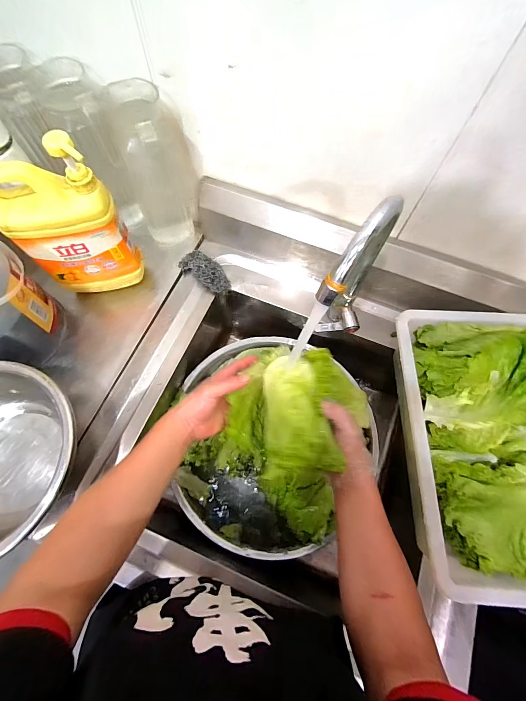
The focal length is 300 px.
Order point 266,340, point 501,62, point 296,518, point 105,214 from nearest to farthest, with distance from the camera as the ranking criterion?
point 501,62 → point 105,214 → point 296,518 → point 266,340

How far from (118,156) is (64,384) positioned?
0.344 metres

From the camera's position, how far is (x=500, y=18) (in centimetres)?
25.2

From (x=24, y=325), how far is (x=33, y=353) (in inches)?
1.91

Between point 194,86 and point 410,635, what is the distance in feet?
2.179

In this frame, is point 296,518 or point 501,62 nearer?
point 501,62

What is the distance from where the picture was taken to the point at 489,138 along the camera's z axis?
326 millimetres

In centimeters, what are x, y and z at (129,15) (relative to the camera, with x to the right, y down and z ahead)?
(-15.1, -37.9, 34.4)

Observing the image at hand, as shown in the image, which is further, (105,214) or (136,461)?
(105,214)

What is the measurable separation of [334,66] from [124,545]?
0.539 meters

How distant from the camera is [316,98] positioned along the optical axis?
361mm

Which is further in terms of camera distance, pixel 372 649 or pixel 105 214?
pixel 105 214

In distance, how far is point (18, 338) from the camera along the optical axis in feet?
1.393

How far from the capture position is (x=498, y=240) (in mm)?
427

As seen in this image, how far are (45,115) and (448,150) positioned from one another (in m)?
0.517

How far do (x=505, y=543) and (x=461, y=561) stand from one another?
0.205 feet

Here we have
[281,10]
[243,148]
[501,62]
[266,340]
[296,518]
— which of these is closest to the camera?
[501,62]

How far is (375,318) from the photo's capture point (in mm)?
560

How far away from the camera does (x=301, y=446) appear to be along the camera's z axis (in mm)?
329

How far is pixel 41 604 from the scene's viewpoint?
0.755 ft

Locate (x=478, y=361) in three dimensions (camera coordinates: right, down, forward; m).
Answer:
(0.286, 0.015, 0.404)

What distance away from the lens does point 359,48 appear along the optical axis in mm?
305

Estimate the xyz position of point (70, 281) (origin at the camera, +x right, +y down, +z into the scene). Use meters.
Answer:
(-0.308, -0.111, 0.489)
